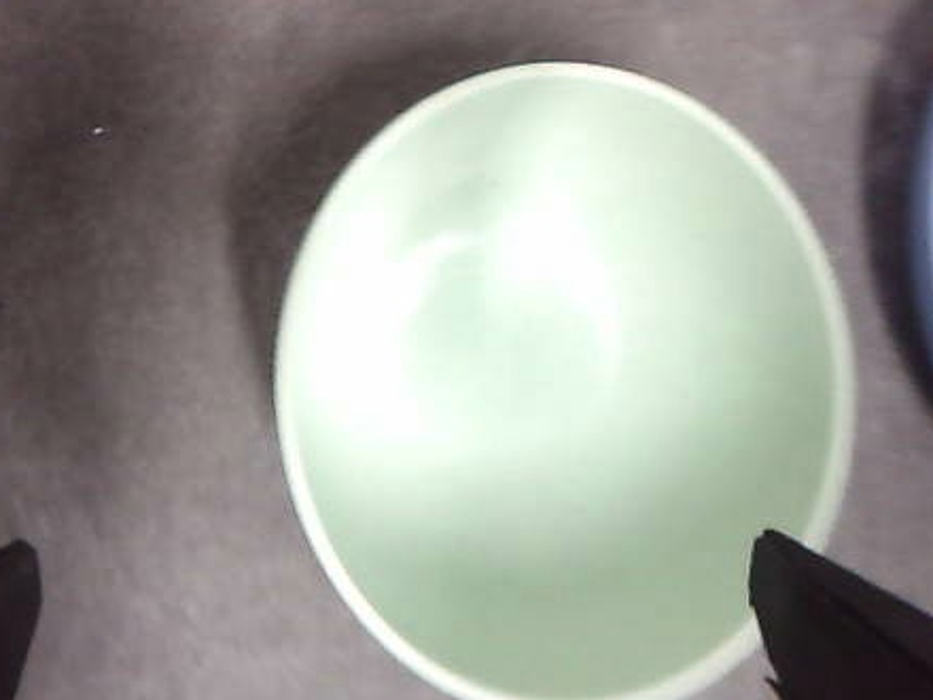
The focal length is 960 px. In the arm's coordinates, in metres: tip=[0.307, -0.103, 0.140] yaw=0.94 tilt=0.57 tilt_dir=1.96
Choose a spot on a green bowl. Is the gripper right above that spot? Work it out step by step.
Green bowl: pixel (565, 374)
Going straight down, the gripper lands at: (296, 526)
Gap right in the image ≈ 0.084 m
Gap up in the image ≈ 0.036 m
Image right, in the arm's axes = (cos(yaw), sin(yaw)) = (cos(0.94), sin(0.94)) = (0.590, 0.808)
Image up, in the arm's axes = (-sin(yaw), cos(yaw)) = (-0.808, 0.590)
Move = gap right × image right + gap up × image up = 0.084 × (0.590, 0.808) + 0.036 × (-0.808, 0.590) = (0.020, 0.089) m
Target = tip + move = (0.307, -0.103) + (0.020, 0.089) = (0.327, -0.014) m
Distance to move = √(0.020² + 0.089²) = 0.091 m
Lined up (within 0.02 m)? 0.091 ≥ 0.02, so no
